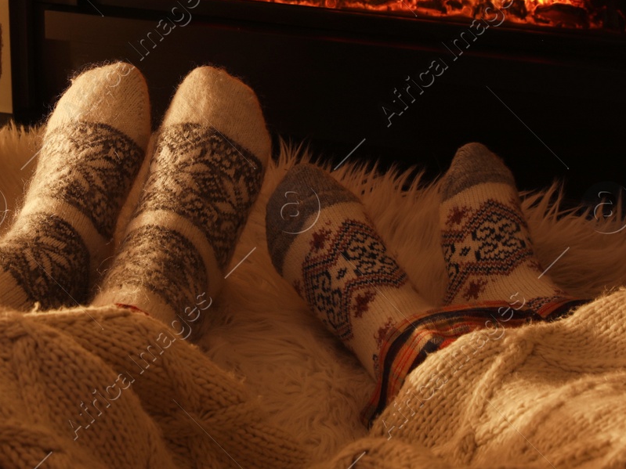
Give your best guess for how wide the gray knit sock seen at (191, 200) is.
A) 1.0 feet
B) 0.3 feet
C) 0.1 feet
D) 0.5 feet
B
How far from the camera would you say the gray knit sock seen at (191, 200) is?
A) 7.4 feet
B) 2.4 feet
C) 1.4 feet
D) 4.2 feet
D
